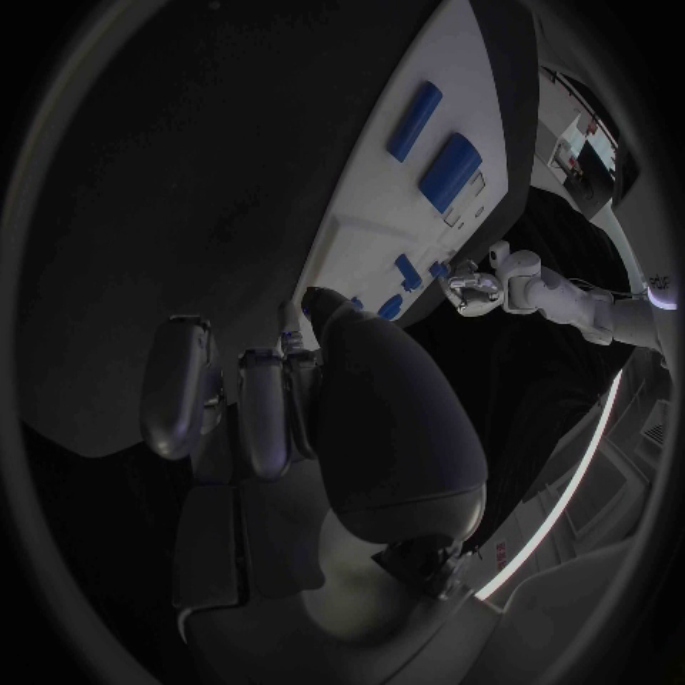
Checking: how far is the surface at (348, 239) from my camera right now? Answer in a sentence.
Its depth is about 14.2 centimeters.
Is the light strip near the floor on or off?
The light strip is on and glowing.
Find the depth of the surface at (276, 237). Answer in a sentence.
It's 12.1 centimeters away.
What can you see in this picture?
A dim fisheye view past dark robotic fingers shows a white table with several parts lying on it, and a pale robot arm with a hand reaching over its edge.
Let me know the depth of the point near (428, 214). Tell me briefly.
Looks like 19.0 centimeters.
How far is the surface at (490, 226) from where the picture was taken? Tell me briefly.
Estimated at 35.9 centimeters.
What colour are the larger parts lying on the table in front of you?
Dark blue
